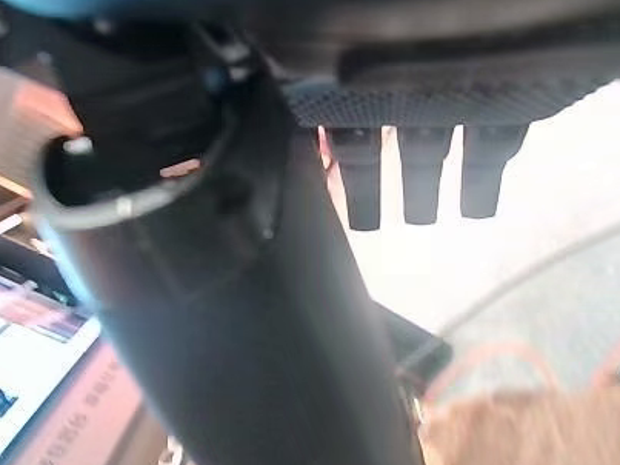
point (322, 381) depth value	2.7 inches.
line length point (259, 348) to point (363, 384)	0.8 inches.
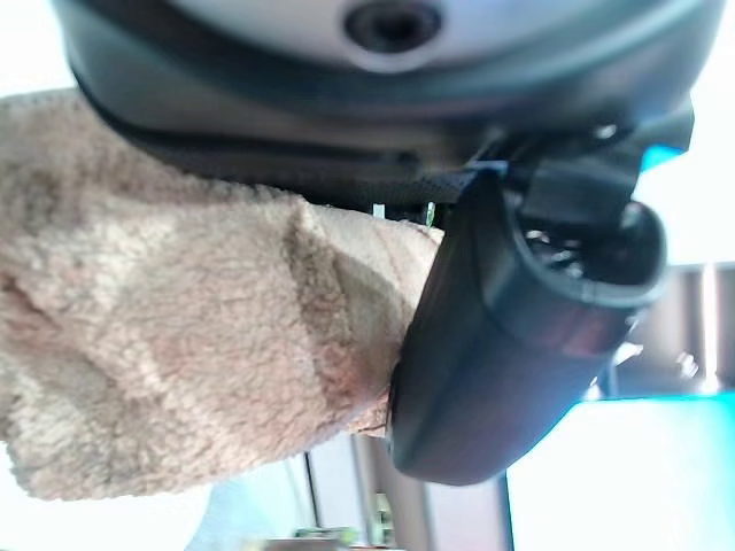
point (161, 392) depth value	2.4 inches.
line length point (161, 251) to point (211, 279)	0.4 inches.
